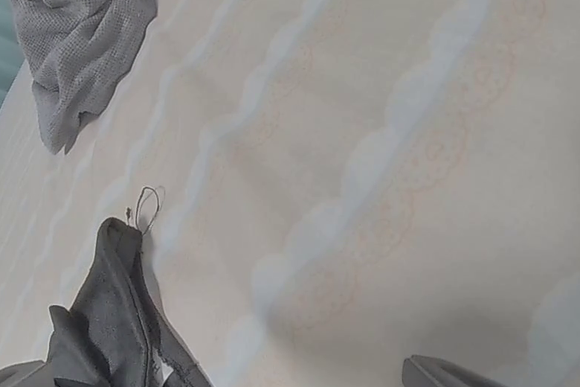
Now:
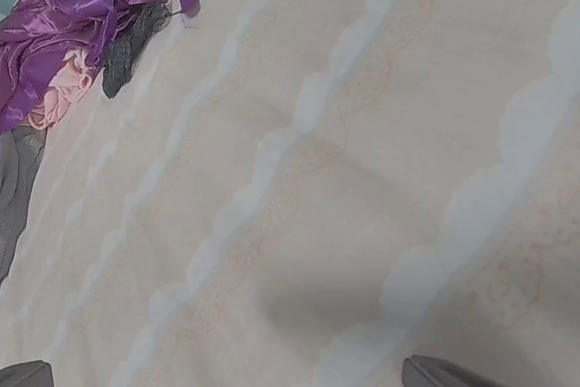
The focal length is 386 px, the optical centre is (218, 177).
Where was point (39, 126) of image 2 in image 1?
out of view
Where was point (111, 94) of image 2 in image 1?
out of view
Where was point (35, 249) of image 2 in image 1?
out of view
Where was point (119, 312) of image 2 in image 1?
out of view
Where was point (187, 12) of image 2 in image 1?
out of view
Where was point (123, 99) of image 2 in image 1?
out of view
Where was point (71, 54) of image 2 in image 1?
out of view
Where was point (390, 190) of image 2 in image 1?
out of view
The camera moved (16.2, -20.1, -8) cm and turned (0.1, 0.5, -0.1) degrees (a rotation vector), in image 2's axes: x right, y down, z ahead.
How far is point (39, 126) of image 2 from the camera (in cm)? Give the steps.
Same point in image 1: out of view, so can't triangulate
Estimated depth ≈ 44.9 cm
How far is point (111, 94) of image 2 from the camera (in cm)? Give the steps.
Same point in image 1: out of view, so can't triangulate
Estimated depth ≈ 31.8 cm
